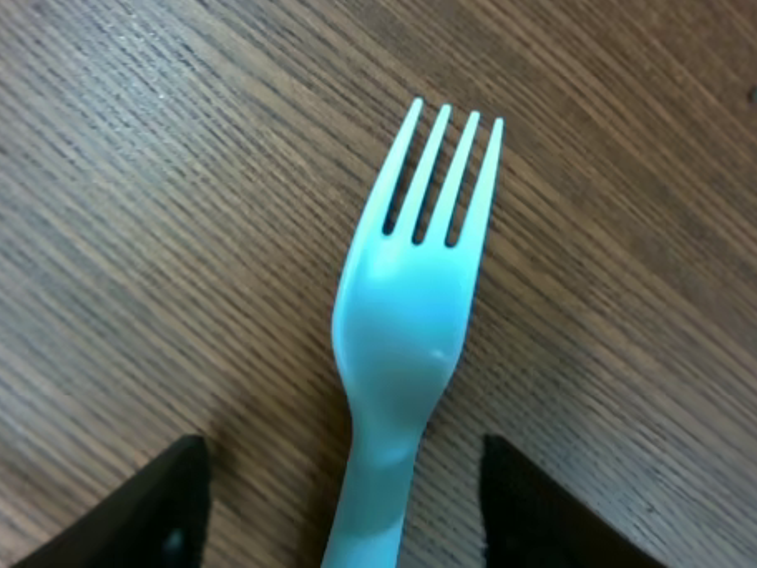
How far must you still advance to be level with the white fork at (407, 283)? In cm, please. Roughly 2.0 cm ahead of the tips.
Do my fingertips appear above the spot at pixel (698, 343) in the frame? No.
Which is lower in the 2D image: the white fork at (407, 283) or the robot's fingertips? The robot's fingertips are lower in the 2D image.
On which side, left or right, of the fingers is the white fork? The white fork? right.
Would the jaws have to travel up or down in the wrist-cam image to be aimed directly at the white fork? Go up to aim at the white fork.
